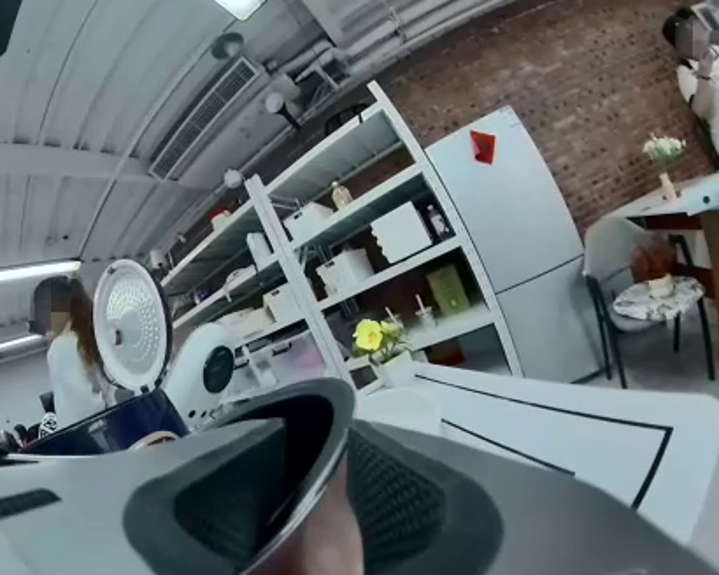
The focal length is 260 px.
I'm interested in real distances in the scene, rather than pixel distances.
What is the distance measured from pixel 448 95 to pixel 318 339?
79.13 inches

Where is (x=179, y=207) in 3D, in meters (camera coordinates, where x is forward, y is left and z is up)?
(2.736, 2.191, 1.017)

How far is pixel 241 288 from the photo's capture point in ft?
6.448

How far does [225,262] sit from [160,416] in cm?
245.8

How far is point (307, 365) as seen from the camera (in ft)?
5.549

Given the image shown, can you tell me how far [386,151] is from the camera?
1.879 m

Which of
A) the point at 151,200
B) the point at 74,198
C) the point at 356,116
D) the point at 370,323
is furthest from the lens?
the point at 151,200

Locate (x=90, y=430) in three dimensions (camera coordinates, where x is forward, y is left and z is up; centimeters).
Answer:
(19.8, 32.2, -17.9)

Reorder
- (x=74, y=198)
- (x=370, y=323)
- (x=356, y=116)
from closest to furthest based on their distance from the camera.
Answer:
(x=370, y=323) → (x=356, y=116) → (x=74, y=198)

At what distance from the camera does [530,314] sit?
1277 mm

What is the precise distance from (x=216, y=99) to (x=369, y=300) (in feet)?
6.247

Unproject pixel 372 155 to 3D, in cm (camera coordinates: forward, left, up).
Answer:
(187.0, -11.8, 98.3)

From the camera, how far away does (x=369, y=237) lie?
80.97 inches

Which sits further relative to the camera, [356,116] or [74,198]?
[74,198]

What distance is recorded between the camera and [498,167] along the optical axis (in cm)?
121.5

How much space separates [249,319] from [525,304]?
5.669 feet

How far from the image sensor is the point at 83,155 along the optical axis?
1.227m

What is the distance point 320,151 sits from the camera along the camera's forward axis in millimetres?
1449

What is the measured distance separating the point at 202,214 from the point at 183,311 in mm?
1101

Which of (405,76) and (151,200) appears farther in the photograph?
(151,200)

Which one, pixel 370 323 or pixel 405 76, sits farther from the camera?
pixel 405 76

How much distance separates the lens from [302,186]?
1.795m

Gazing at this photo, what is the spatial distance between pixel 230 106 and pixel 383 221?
139.9 centimetres
